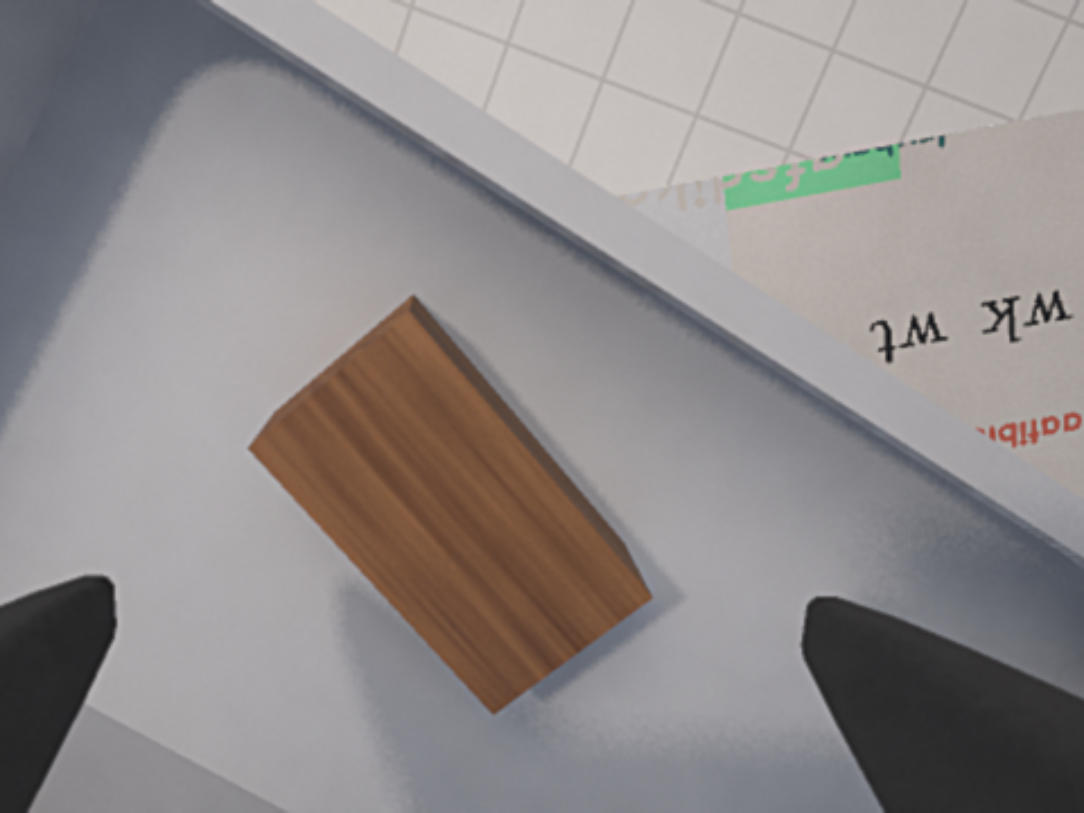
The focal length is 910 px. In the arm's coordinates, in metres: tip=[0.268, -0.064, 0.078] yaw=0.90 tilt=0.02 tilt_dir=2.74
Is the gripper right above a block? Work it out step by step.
Block: at (450, 506)
Spot straight below the gripper: (454, 520)
Offset right in the image ≈ -0.001 m
Offset up in the image ≈ 0.003 m
Image right, in the arm's axes = (cos(yaw), sin(yaw)) = (cos(0.90), sin(0.90)) = (0.622, 0.783)
Image up, in the arm's axes = (-sin(yaw), cos(yaw)) = (-0.783, 0.622)
Move = offset right · image right + offset up · image up = -0.001 · (0.622, 0.783) + 0.003 · (-0.783, 0.622) = (-0.003, 0.001) m
Target = tip + move = (0.268, -0.064) + (-0.003, 0.001) = (0.265, -0.063) m
Distance to move = √((-0.003)² + 0.001²) = 0.003 m
Lined up (within 0.02 m)? 0.003 < 0.02, so yes
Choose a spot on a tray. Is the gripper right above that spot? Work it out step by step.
Tray: at (195, 269)
Spot straight below the gripper: (454, 520)
Offset right in the image ≈ -0.054 m
Offset up in the image ≈ 0.043 m
Image right, in the arm's axes = (cos(yaw), sin(yaw)) = (cos(0.90), sin(0.90)) = (0.622, 0.783)
Image up, in the arm's axes = (-sin(yaw), cos(yaw)) = (-0.783, 0.622)
Move = offset right · image right + offset up · image up = -0.054 · (0.622, 0.783) + 0.043 · (-0.783, 0.622) = (-0.067, -0.016) m
Target = tip + move = (0.268, -0.064) + (-0.067, -0.016) = (0.201, -0.080) m
Distance to move = √((-0.067)² + (-0.016)²) = 0.069 m
Lined up (within 0.02 m)? 0.069 ≥ 0.02, so no
